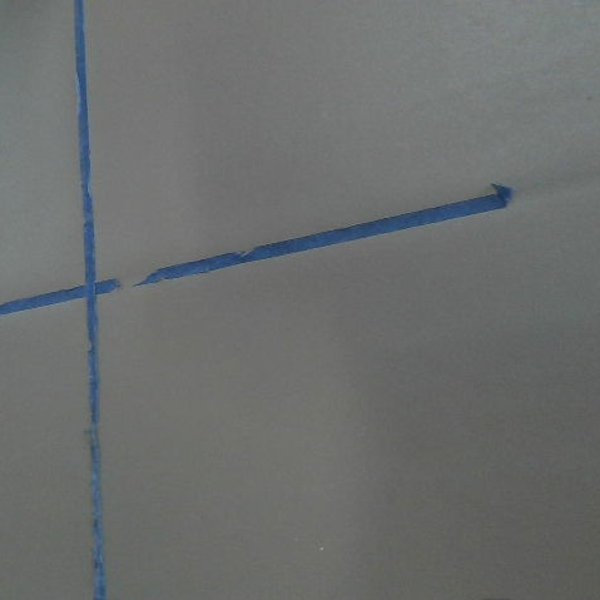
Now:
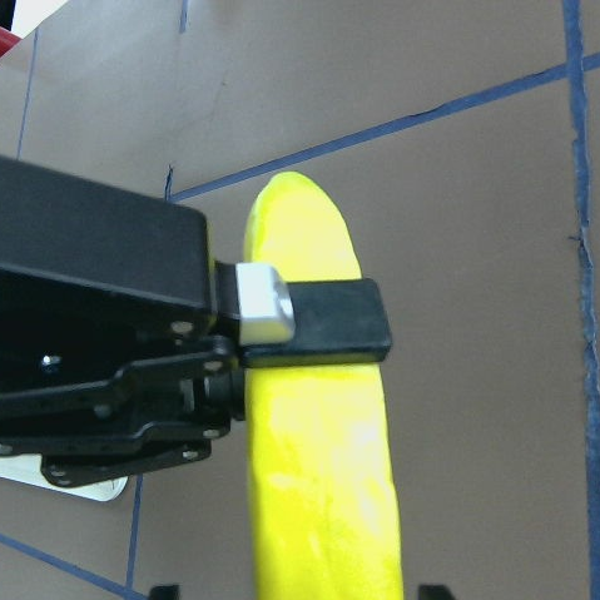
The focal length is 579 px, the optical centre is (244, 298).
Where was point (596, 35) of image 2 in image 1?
[103, 267]
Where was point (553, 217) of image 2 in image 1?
[75, 414]
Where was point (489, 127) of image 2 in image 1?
[35, 330]
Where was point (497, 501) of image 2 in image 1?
out of view
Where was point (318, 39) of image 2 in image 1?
out of view
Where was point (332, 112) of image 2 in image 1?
out of view
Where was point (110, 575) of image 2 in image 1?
out of view
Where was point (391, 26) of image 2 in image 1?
out of view
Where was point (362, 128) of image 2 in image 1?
out of view
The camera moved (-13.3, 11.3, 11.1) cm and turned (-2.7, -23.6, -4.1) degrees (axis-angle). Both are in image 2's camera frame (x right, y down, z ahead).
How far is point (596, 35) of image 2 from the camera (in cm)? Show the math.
Match in image 1: (103, 267)
Lens distortion: small
Without the rotation = (103, 267) rotated by (2.7, 23.6, 4.1) degrees = (349, 238)
Disparity in x = 349 - 596 = -247 px
Pixels from centre = 349 - 244 = 105 px
Depth = (focal length * move right - pixels from centre * move ahead) / disparity = (579 * (-13.3) - 105 * 11.1) / (-247) = (-7700.7 - 1165.5) / (-247) = -8866.2 / (-247) = 35.9 cm
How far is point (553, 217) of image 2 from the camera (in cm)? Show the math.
Match in image 1: (75, 414)
Lens distortion: small
Without the rotation = (75, 414) rotated by (2.7, 23.6, 4.1) degrees = (312, 379)
Disparity in x = 312 - 553 = -241 px
Pixels from centre = 312 - 244 = 68 px
Depth = (focal length * move right - pixels from centre * move ahead) / disparity = (579 * (-13.3) - 68 * 11.1) / (-241) = (-7700.7 - 754.8) / (-241) = -8455.5 / (-241) = 35.1 cm
